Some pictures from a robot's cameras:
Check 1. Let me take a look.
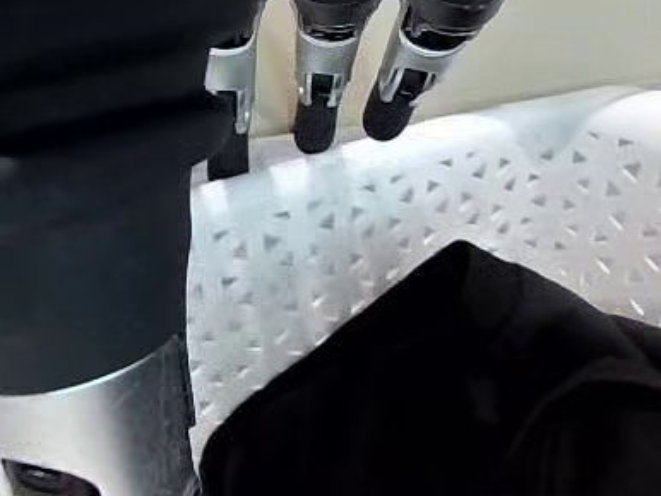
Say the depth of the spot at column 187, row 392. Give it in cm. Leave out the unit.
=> 7.5
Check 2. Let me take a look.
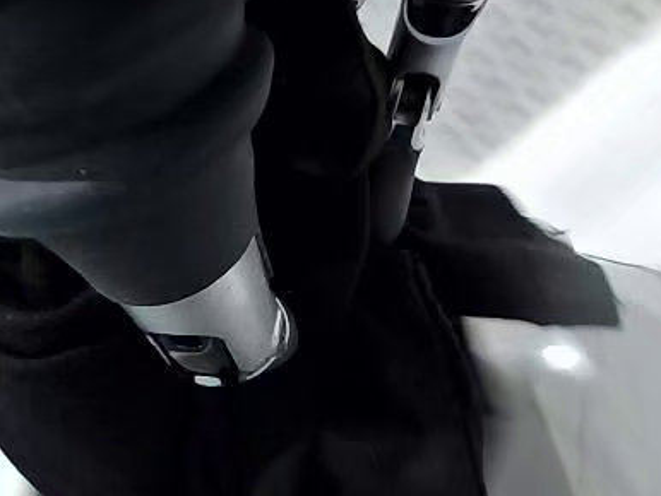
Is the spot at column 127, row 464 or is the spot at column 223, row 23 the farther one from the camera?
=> spot at column 127, row 464
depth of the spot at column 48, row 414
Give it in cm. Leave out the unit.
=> 8.7
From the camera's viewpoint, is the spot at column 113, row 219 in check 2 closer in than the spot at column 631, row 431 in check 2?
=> yes
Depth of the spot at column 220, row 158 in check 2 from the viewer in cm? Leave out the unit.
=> 6.1
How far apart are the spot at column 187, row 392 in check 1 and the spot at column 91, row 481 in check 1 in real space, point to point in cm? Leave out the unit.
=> 1.8
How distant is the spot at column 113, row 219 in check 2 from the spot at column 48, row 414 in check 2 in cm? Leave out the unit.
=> 5.0
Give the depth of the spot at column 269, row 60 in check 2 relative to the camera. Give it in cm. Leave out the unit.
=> 6.5
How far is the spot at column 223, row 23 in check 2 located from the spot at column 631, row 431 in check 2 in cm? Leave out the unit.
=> 17.2
